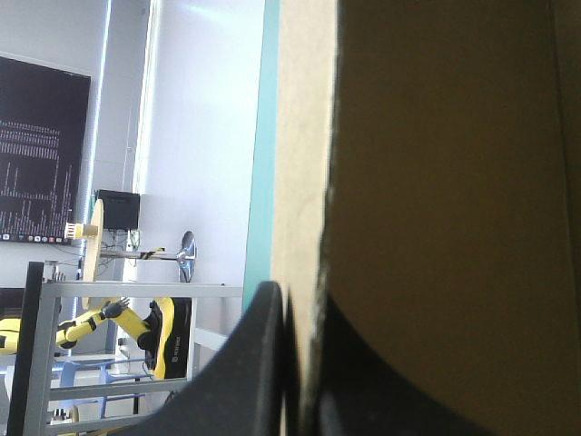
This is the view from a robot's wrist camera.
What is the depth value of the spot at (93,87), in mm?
About 4030 millimetres

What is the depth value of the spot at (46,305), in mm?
About 1093 millimetres

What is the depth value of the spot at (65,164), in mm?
About 3854 millimetres

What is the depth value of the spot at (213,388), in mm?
About 71 millimetres

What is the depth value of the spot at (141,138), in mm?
About 4211 millimetres

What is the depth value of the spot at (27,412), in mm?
About 1036 millimetres

